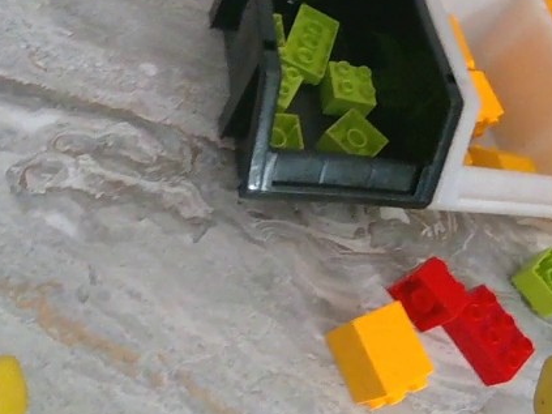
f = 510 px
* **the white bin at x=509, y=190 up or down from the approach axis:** down
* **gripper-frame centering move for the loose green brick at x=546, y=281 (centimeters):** right: 17.3, down: 12.1
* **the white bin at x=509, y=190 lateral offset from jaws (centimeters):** right: 14.8
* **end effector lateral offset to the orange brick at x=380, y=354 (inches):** right: 1.9
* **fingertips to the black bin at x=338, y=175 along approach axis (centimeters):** 18.9
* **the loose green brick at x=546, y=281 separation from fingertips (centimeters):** 29.4
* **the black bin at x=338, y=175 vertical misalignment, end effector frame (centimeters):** down: 4.1
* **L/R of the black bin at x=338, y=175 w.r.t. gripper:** right
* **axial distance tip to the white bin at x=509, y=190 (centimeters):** 22.8
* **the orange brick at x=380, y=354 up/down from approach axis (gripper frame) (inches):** down: 4.1
